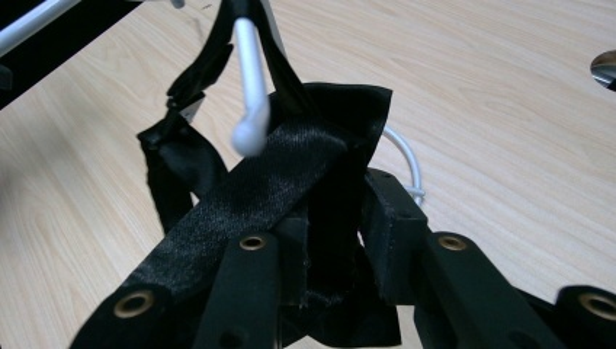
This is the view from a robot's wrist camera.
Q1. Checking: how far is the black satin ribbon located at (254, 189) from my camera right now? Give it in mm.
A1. The camera is 88 millimetres from the black satin ribbon located at (254, 189).

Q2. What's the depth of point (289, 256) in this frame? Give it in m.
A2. Its depth is about 0.076 metres.

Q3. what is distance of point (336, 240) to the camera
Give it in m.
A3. The camera is 0.096 metres from point (336, 240).

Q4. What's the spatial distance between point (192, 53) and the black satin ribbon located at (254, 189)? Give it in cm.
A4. Straight line: 35.7 centimetres.

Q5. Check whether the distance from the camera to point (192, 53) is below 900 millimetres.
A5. yes

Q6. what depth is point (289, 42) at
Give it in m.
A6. Looks like 0.355 metres.

